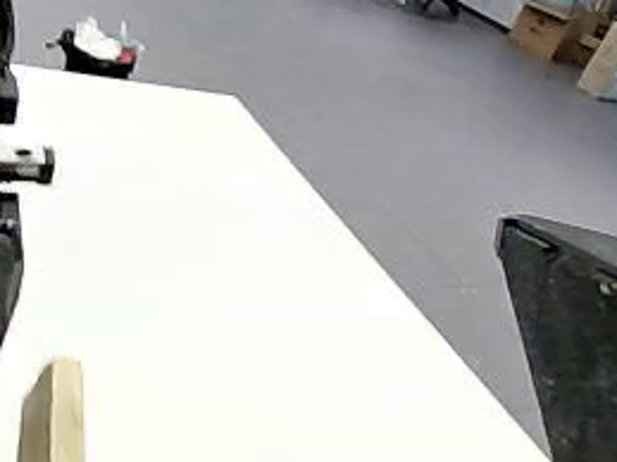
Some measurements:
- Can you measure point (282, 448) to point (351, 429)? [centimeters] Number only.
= 5.7
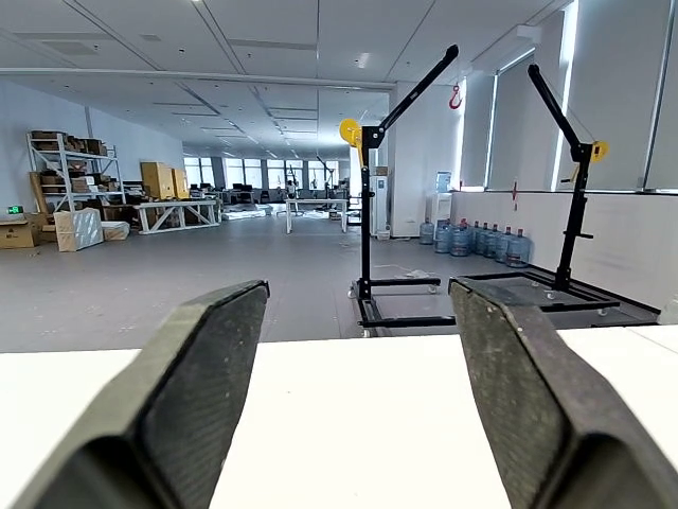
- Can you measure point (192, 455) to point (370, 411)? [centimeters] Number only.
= 29.8
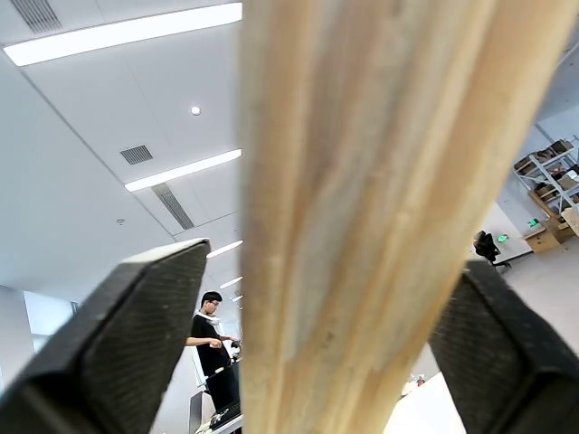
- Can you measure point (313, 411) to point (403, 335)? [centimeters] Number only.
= 4.3
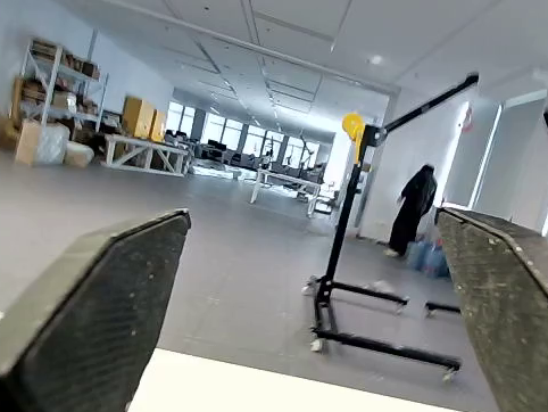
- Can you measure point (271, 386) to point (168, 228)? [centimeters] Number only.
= 33.6
